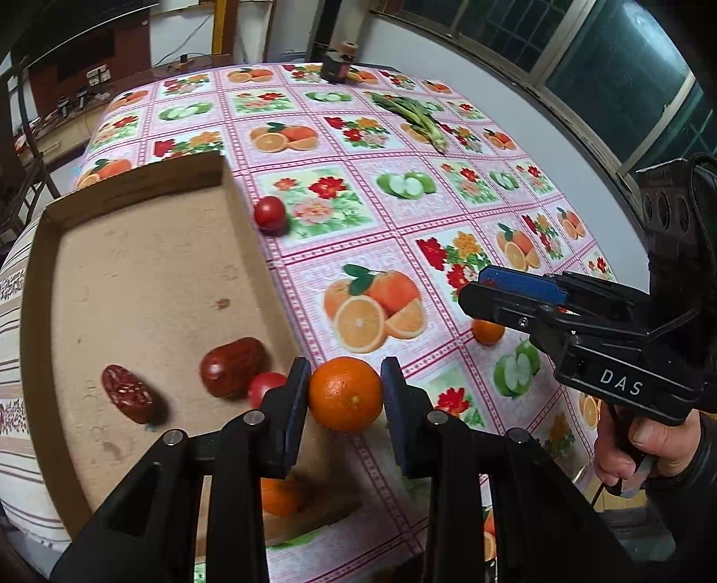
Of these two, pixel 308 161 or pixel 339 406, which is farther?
pixel 308 161

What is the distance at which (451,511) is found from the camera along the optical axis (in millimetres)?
44

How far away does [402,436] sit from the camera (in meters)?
0.07

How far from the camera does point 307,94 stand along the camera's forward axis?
0.39 m

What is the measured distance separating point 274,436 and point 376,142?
38.2 centimetres

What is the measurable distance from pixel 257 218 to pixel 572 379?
23.7 centimetres

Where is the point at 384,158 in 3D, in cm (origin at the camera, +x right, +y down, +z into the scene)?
(5.2, -17.9, 33.3)

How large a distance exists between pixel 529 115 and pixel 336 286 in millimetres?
1388

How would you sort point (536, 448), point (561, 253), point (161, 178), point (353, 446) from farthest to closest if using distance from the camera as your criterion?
1. point (561, 253)
2. point (161, 178)
3. point (353, 446)
4. point (536, 448)

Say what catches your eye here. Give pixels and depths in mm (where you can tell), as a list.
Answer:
- small orange (487, 331): 227 mm
- fruit-print tablecloth (403, 215): 290 mm
- small tomato (265, 387)
- cardboard box (148, 287): 178 mm
- dark jar (337, 65): 400 mm
- loose tomato (270, 214): 220 mm

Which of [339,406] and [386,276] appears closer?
[339,406]

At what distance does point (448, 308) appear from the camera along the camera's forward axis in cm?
24.9

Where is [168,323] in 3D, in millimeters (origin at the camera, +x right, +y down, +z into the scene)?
(-130, 21, 173)

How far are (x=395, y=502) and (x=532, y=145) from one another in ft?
4.79

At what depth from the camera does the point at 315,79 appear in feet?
1.40

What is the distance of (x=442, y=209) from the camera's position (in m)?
0.31

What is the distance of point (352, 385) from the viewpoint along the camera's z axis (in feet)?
0.34

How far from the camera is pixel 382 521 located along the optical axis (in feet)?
0.50
